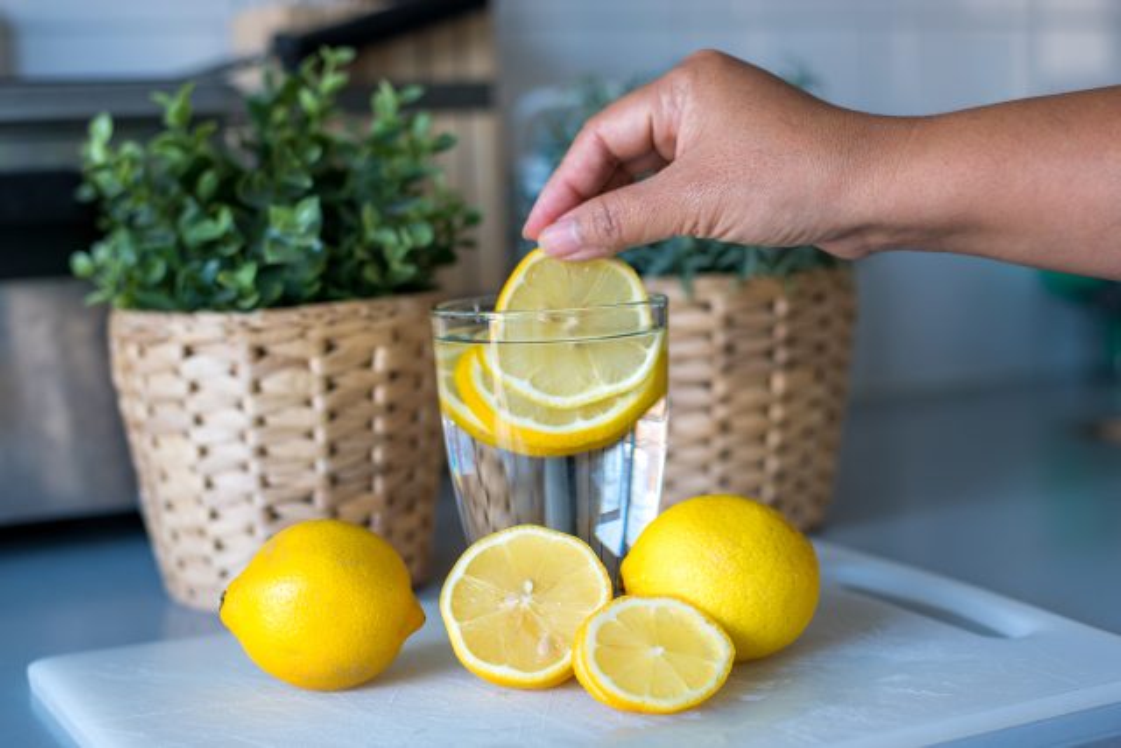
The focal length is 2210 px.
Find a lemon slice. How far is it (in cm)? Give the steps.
Location: (547, 421)
Endpoints: (466, 405), (640, 417)
Span in pixels = √((640 − 466)² + (417 − 405)²) = 174 px
Real span ≈ 6.3 cm
Distance from the camera = focal length × real span ÷ span in pixels = 2210 × 6.3 ÷ 174 = 80.0 cm
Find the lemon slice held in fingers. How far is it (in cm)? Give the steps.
Location: (573, 331)
Endpoints: (491, 335), (661, 330)
Span in pixels = √((661 − 491)² + (335 − 330)²) = 170 px
Real span ≈ 6.1 cm
Distance from the camera = focal length × real span ÷ span in pixels = 2210 × 6.1 ÷ 170 = 79.3 cm
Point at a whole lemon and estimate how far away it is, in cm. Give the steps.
Location: (323, 605)
Endpoints: (219, 612), (415, 599)
Span in pixels = √((415 − 219)² + (612 − 599)²) = 196 px
Real span ≈ 6.8 cm
Distance from the camera = focal length × real span ÷ span in pixels = 2210 × 6.8 ÷ 196 = 76.7 cm
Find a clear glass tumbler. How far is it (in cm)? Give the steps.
Location: (547, 430)
Endpoints: (487, 296), (627, 549)
Span in pixels = √((627 − 487)² + (549 − 296)²) = 289 px
Real span ≈ 10.6 cm
Distance from the camera = focal length × real span ÷ span in pixels = 2210 × 10.6 ÷ 289 = 81.1 cm
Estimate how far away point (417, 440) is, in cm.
95.5
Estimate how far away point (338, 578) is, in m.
0.77
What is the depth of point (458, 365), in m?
0.81
